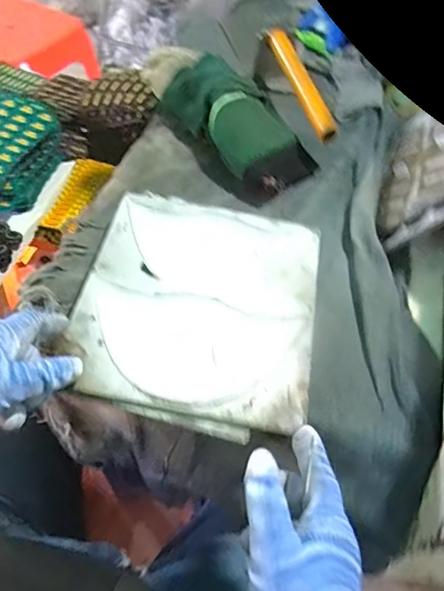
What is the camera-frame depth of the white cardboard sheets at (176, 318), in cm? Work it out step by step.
Edges: (69, 315), (310, 366)
Actual span across the line of sight: about 22.5 cm
Apparent span = sqrt((310 - 69)^2 + (366 - 315)^2) = 246 px
Focal length: about 470 px
Depth = focal length * actual span / apparent span = 470 * 22.5 / 246 = 43.0 cm
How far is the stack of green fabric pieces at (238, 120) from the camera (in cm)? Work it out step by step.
Edges: (182, 68), (278, 192)
Actual span across the line of sight: about 19.6 cm
Apparent span = sqrt((278 - 182)^2 + (192 - 68)^2) = 157 px
Depth = focal length * actual span / apparent span = 470 * 19.6 / 157 = 58.7 cm
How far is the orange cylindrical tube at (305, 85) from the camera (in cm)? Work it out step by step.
Edges: (271, 29), (331, 138)
Actual span across the line of sight: about 15.8 cm
Apparent span = sqrt((331 - 271)^2 + (138 - 29)^2) = 124 px
Depth = focal length * actual span / apparent span = 470 * 15.8 / 124 = 59.9 cm
